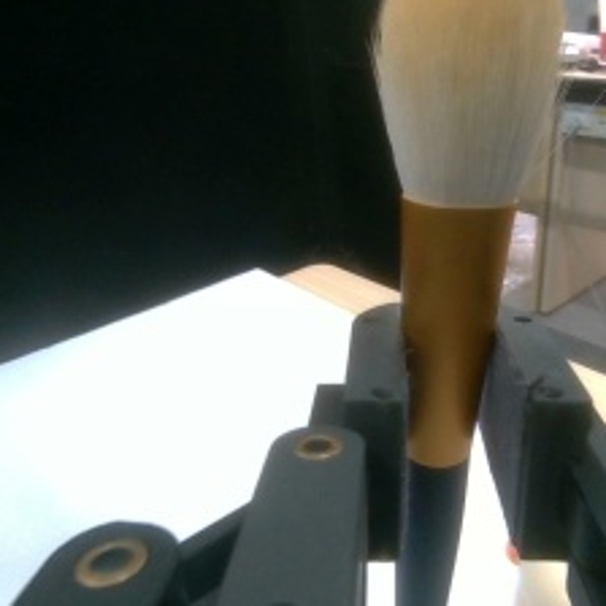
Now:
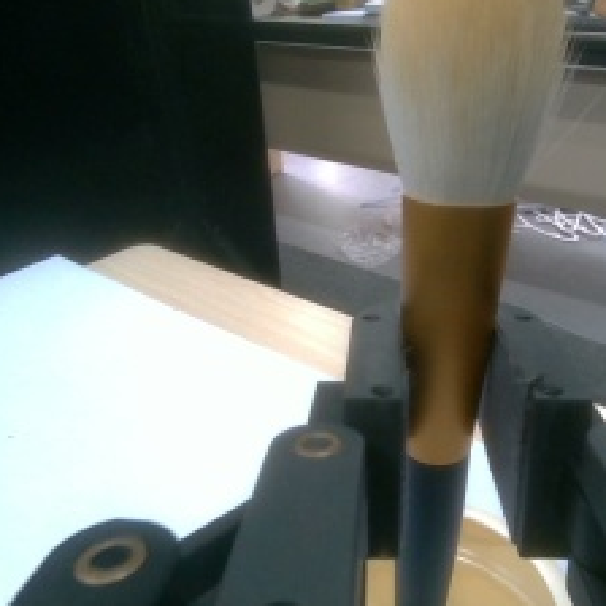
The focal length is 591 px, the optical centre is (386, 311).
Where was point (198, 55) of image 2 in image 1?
[354, 98]
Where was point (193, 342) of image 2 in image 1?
hidden
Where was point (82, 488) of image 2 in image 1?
hidden
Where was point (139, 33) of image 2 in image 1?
[304, 78]
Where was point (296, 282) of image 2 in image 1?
hidden
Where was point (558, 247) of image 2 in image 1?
out of view
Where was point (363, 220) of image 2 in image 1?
hidden
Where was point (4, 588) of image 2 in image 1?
hidden
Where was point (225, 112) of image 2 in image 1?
[372, 149]
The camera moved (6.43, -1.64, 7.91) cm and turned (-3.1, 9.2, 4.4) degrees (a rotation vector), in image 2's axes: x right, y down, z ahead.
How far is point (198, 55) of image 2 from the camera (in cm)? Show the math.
In image 1: (354, 98)
Lens distortion: small
Without the rotation = (354, 98) rotated by (3.1, -9.2, -4.4) degrees = (237, 62)
Parallax in x = 237 - 198 = 39 px
Pixels from centre = 237 - 386 = -149 px
Depth = (focal length * move right - pixels from centre * move ahead) / parallax = (591 * 6.43 - (-149) * 7.91) / 39 = (3800.13 - (-1178.59)) / 39 = 4978.72 / 39 = 127.7 cm
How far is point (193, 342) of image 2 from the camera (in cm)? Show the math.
In image 1: hidden, so can't triangulate
Estimated depth ≈ 46.8 cm
